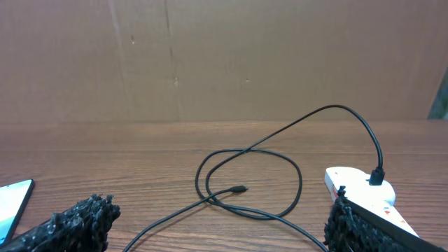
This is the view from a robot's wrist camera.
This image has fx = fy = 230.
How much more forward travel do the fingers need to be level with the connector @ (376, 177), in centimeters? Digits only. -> 15.9
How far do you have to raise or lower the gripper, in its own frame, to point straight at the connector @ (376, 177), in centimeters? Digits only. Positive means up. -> -10.6
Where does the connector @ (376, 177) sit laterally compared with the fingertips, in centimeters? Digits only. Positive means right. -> +19.3
